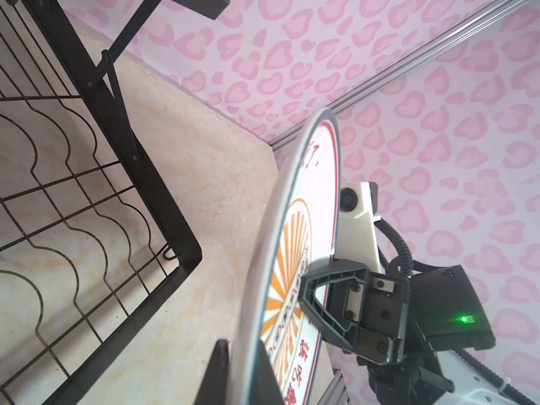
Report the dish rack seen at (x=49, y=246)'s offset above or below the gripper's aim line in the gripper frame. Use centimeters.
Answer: down: 5.1 cm
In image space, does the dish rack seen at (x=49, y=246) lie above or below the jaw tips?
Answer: above
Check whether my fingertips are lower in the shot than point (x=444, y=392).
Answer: no
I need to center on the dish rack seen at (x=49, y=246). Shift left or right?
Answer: left
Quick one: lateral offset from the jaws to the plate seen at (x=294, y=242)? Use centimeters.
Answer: right: 3.6 cm
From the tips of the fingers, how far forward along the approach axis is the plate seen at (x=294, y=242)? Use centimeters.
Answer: approximately 6.6 cm
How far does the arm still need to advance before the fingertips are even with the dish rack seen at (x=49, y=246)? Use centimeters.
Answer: approximately 14.6 cm
